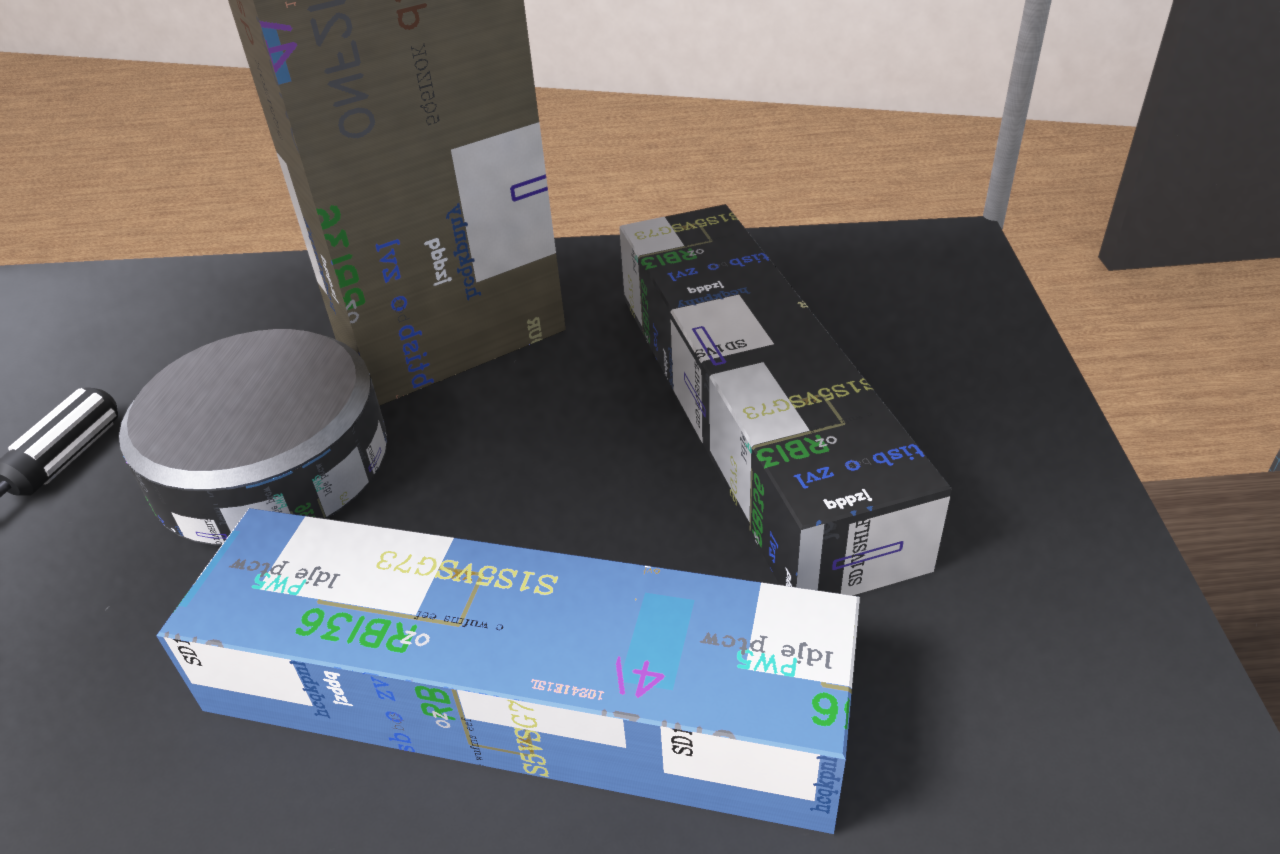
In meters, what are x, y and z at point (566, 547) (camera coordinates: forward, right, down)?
(0.328, -0.024, 0.040)

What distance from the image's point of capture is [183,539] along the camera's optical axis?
13.39 inches

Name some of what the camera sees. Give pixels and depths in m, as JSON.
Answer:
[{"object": "can", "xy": [254, 432], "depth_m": 0.327}]

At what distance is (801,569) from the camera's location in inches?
11.38

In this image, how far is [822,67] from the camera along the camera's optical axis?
11.128ft

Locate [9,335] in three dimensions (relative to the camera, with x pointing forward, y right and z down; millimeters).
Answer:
(441, -282, -41)

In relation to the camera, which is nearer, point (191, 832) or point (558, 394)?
point (191, 832)

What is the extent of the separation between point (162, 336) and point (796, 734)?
0.338 metres

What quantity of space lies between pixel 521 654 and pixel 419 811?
53mm

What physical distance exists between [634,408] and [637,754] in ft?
0.527

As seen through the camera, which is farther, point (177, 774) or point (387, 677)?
point (177, 774)

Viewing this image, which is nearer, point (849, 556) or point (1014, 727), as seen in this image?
point (1014, 727)

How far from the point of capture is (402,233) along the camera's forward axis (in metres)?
0.353

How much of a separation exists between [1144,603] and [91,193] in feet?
12.018

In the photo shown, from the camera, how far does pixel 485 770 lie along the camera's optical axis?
26.9 cm

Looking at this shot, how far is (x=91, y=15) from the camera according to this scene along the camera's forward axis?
409.8 centimetres

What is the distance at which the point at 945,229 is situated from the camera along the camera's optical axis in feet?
1.527

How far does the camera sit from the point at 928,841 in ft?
0.812
